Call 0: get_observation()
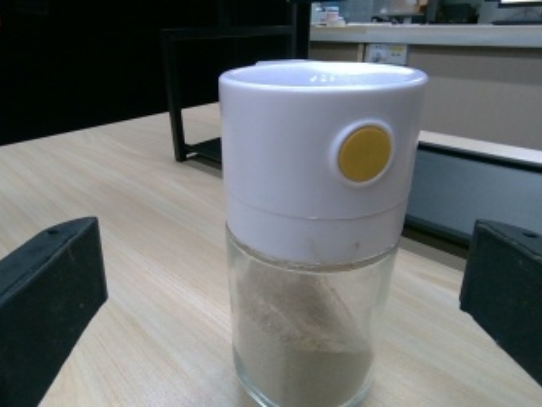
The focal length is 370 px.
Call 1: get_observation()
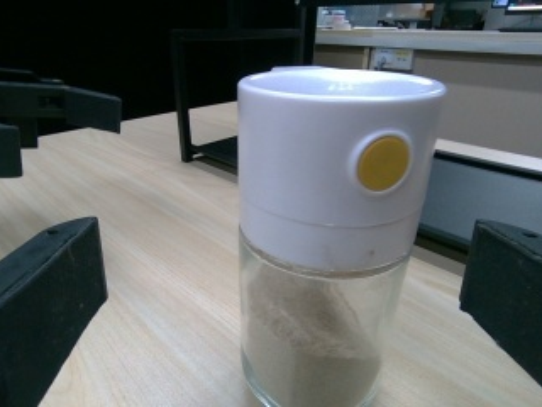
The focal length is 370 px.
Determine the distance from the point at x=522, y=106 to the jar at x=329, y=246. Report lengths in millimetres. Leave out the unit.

1615

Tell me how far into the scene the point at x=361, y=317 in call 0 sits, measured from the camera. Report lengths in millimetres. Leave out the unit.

128

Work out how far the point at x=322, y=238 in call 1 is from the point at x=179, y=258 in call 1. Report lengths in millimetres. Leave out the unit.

176

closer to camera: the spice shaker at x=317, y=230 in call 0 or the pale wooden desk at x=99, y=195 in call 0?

spice shaker

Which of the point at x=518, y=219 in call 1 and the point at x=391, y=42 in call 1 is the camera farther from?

point at x=391, y=42 in call 1

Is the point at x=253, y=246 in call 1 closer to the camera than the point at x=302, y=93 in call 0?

No.

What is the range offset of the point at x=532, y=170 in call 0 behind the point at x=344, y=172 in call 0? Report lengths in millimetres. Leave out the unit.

289

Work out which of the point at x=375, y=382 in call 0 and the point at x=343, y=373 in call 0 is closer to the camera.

point at x=343, y=373 in call 0

